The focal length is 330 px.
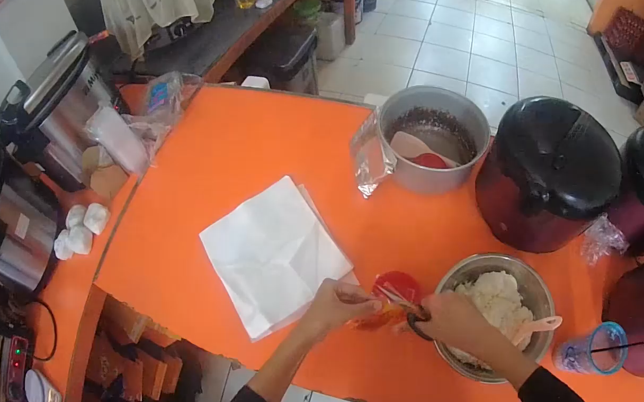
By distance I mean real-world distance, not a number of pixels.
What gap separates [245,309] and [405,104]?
0.569 m

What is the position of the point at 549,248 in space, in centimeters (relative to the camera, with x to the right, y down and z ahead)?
(49.3, 10.5, 57.9)

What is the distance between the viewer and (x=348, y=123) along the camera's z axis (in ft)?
2.590

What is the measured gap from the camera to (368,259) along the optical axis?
69.9 cm

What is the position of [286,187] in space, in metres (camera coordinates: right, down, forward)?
(-0.081, -0.031, 0.733)

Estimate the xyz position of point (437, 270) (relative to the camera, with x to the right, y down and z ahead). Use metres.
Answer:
(0.251, 0.154, 0.670)

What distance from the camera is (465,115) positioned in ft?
2.206

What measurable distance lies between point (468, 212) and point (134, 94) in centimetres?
116.5

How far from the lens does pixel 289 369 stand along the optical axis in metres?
0.393

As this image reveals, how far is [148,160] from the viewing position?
798 millimetres

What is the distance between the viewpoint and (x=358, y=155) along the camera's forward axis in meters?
0.694

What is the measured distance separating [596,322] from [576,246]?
188 millimetres

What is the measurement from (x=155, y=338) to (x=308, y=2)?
225.3 cm

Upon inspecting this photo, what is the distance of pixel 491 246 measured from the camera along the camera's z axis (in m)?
0.652

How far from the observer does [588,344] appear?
14.03 inches

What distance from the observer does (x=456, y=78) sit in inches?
83.75

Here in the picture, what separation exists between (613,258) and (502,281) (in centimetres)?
38.3

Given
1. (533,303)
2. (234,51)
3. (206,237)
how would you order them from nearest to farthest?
(533,303) < (206,237) < (234,51)

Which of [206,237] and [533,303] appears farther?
[206,237]

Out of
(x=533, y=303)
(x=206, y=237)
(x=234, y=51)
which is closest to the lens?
(x=533, y=303)

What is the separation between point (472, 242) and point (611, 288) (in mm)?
438

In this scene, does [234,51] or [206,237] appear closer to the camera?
[206,237]
